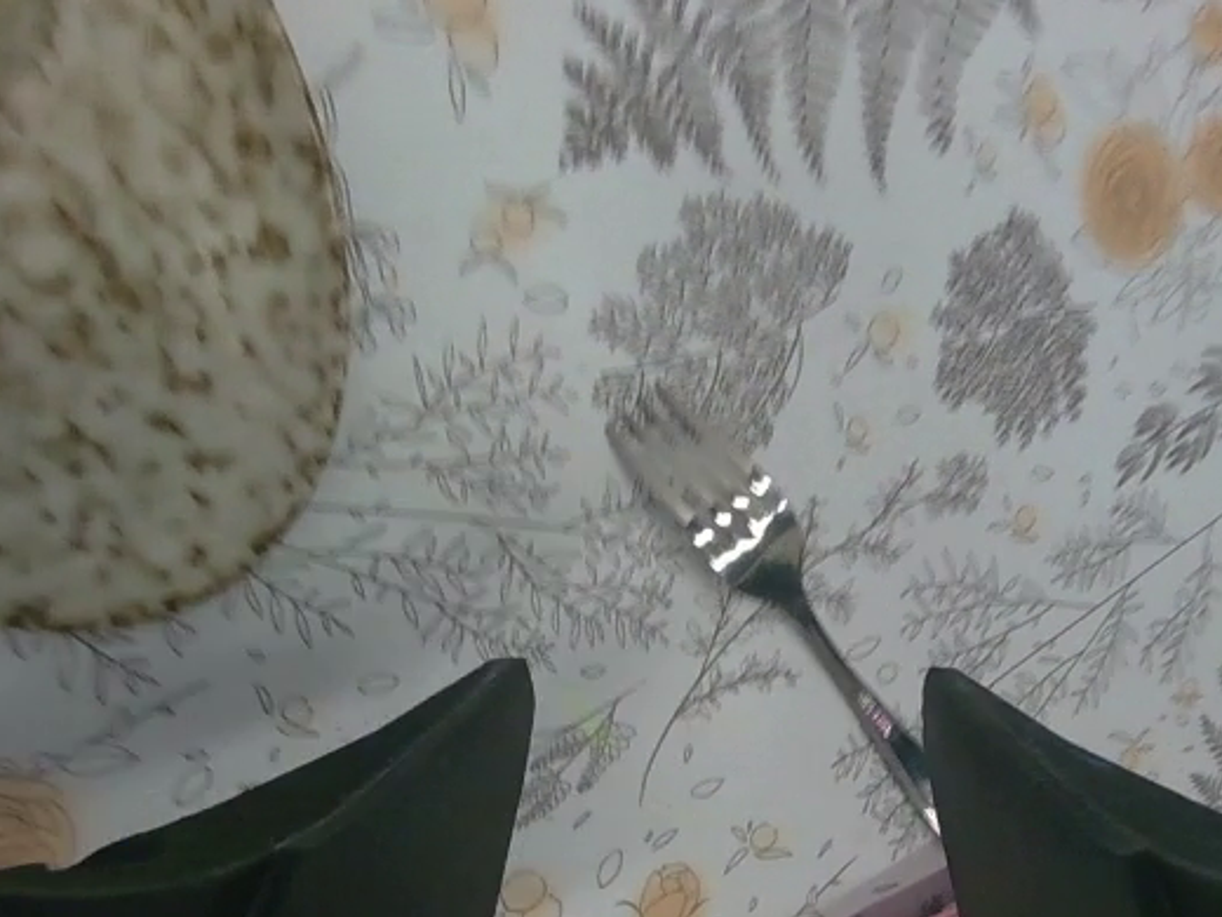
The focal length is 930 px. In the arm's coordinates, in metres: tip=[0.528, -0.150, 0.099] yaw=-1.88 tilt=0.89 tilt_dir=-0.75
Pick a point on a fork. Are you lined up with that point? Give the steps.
Fork: at (736, 516)
Where the gripper would land if lowered straight down: (584, 623)
Error right in the picture ≈ 0.039 m
Error up in the picture ≈ 0.024 m
Picture right, in the arm's axes = (cos(yaw), sin(yaw)) = (cos(-1.88), sin(-1.88)) = (-0.304, -0.953)
Picture up, in the arm's axes = (-sin(yaw), cos(yaw)) = (0.953, -0.304)
Move = error right × picture right + error up × picture up = 0.039 × (-0.304, -0.953) + 0.024 × (0.953, -0.304) = (0.011, -0.044) m
New position = tip + move = (0.528, -0.150) + (0.011, -0.044) = (0.539, -0.194) m
Distance to move = √(0.011² + (-0.044)²) = 0.045 m
Lined up (within 0.02 m)? 0.045 ≥ 0.02, so no
